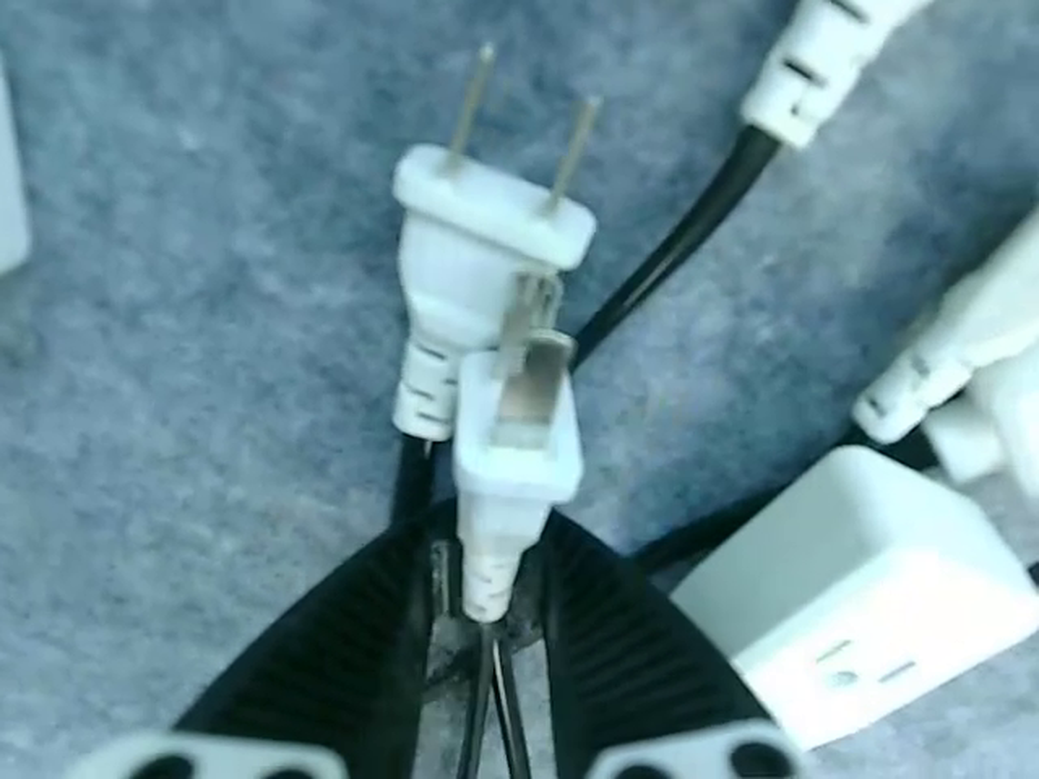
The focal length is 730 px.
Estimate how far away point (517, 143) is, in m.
0.09
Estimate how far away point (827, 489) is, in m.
0.09
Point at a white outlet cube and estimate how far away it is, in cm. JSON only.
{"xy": [853, 593], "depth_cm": 8.7}
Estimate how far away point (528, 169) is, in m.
0.09
